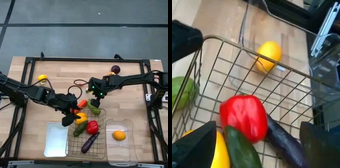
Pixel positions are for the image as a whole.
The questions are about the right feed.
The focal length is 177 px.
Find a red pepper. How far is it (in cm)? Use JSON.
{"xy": [243, 115], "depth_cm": 26.8}
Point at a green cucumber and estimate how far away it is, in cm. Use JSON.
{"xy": [246, 162], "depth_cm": 23.4}
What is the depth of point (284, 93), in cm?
41.6
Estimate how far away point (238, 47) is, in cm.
25.3
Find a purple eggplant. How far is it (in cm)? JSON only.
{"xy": [288, 146], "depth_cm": 32.2}
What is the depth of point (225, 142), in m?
0.241
